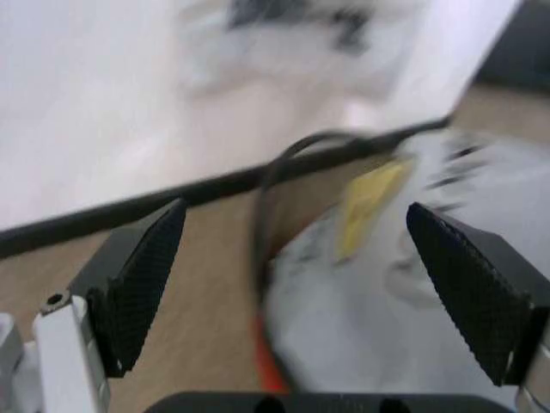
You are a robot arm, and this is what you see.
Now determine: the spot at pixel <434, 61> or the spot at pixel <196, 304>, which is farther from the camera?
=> the spot at pixel <434, 61>
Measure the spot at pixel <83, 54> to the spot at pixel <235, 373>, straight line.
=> about 386 mm
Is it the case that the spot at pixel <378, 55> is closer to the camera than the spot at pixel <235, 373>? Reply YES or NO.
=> YES
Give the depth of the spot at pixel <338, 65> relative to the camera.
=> about 401 mm
